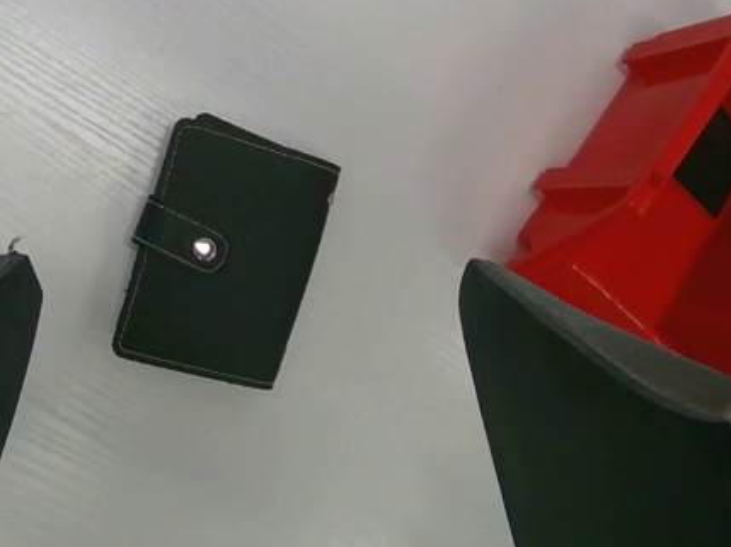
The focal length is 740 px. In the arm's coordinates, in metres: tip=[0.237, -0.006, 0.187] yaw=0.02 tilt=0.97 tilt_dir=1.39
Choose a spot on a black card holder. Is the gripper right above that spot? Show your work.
Black card holder: at (235, 210)
Where the gripper would land: (151, 246)
Error right in the image: about 0.036 m
Error up in the image: about 0.015 m
Image right, in the arm's axes = (cos(yaw), sin(yaw)) = (cos(0.02), sin(0.02)) = (1.000, 0.020)
Image up, in the arm's axes = (-sin(yaw), cos(yaw)) = (-0.020, 1.000)
Move = error right * image right + error up * image up = 0.036 * (1.000, 0.020) + 0.015 * (-0.020, 1.000) = (0.036, 0.016) m
New position = tip + move = (0.237, -0.006) + (0.036, 0.016) = (0.273, 0.010) m
Distance to move = sqrt(0.036^2 + 0.016^2) = 0.039 m
Lined up (within 0.02 m)? 0.039 >= 0.02, so no
